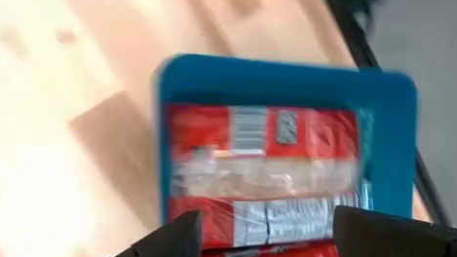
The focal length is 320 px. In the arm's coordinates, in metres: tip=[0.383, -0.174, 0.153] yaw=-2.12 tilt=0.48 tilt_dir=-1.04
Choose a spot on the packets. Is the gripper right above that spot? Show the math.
Packets: pixel (259, 150)
Spot straight below the gripper: (213, 207)
Offset right in the picture ≈ 0.034 m
Offset up in the picture ≈ 0.041 m
Picture right, in the arm's axes = (cos(yaw), sin(yaw)) = (cos(-2.12), sin(-2.12)) = (-0.522, -0.853)
Picture up, in the arm's axes = (-sin(yaw), cos(yaw)) = (0.853, -0.522)
Move = offset right * picture right + offset up * picture up = 0.034 * (-0.522, -0.853) + 0.041 * (0.853, -0.522) = (0.017, -0.050) m
Target = tip + move = (0.383, -0.174) + (0.017, -0.050) = (0.400, -0.224) m
Distance to move = sqrt(0.017^2 + (-0.050)^2) = 0.053 m
Lined up (within 0.02 m)? 0.053 >= 0.02, so no
